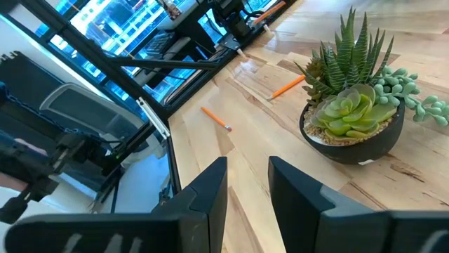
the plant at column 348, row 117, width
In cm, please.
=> Looks like 6.1 centimeters.
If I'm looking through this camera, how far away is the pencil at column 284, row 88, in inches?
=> Roughly 17.0 inches.
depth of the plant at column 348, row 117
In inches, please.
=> About 8.3 inches from the camera.
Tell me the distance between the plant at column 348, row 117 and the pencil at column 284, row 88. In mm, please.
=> ~231 millimeters
